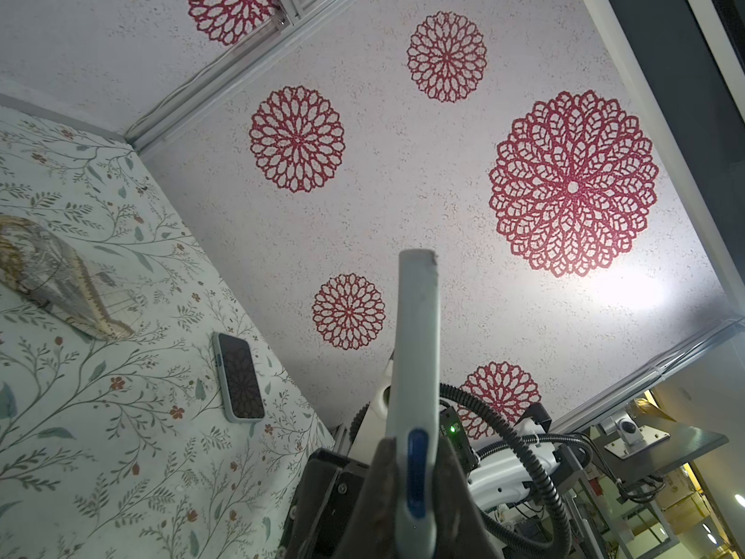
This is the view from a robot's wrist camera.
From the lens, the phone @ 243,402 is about 19.3 in away.
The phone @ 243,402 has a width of 2.4 in.
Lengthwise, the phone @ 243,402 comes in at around 5.6 in.
